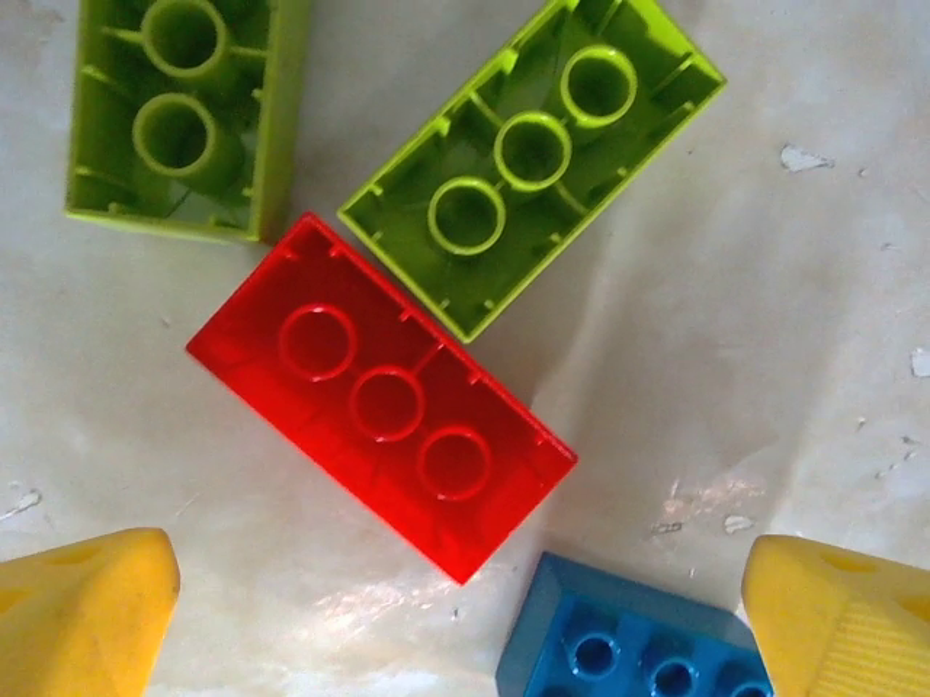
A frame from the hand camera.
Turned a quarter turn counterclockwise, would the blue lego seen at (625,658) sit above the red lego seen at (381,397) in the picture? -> yes
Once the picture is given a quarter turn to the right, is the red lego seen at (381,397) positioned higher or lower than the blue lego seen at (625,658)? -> higher
